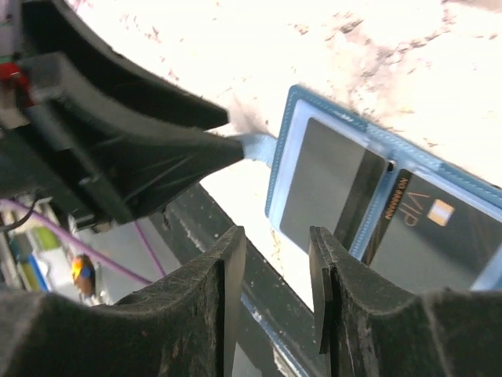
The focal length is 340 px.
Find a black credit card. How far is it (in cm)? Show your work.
Pixel: (435, 235)
Endpoints: (380, 214), (482, 270)
Size in the image = sqrt((482 - 380)^2 + (270 - 214)^2) = 116 px
Real size ≈ 5.3 cm
Depth = focal length * real size / size in the image = 340 * 5.3 / 116 = 15.5 cm
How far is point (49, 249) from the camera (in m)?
1.972
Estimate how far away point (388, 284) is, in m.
0.084
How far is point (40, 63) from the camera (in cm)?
12.4
